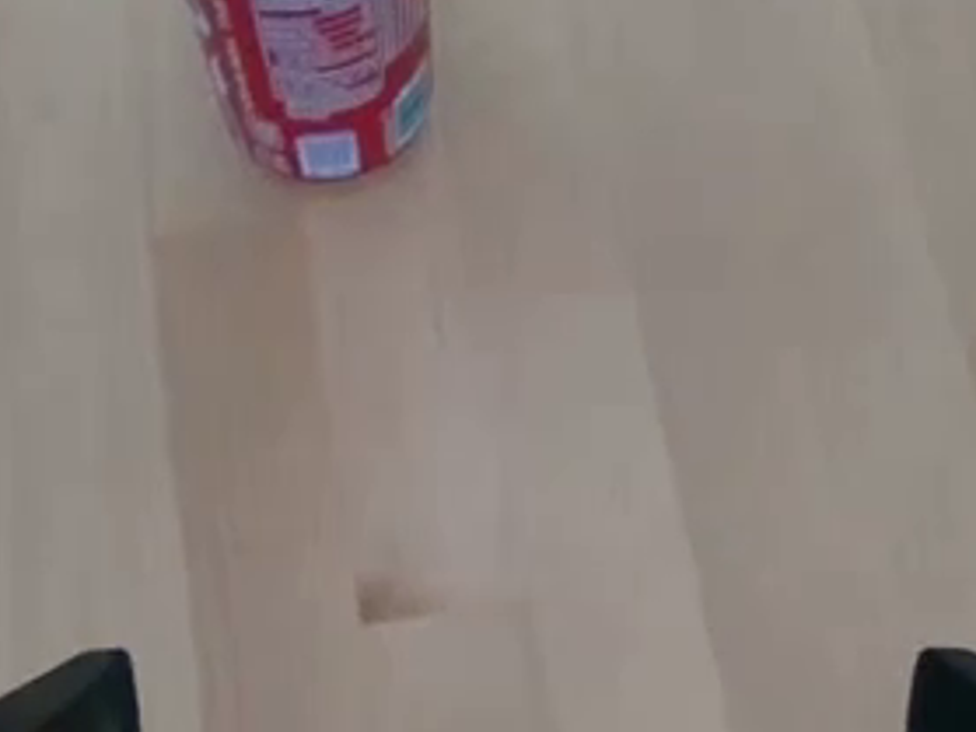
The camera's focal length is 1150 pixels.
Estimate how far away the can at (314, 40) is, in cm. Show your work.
Physical size ~ 6.0 cm
Endpoints: (201, 40), (428, 40)
Apparent size = 428 - 201 = 227 px
Depth = focal length * physical size / apparent size = 1150 * 6.0 / 227 = 30.4 cm
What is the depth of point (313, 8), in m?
0.276
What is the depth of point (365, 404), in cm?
33.5
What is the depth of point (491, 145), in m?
0.356
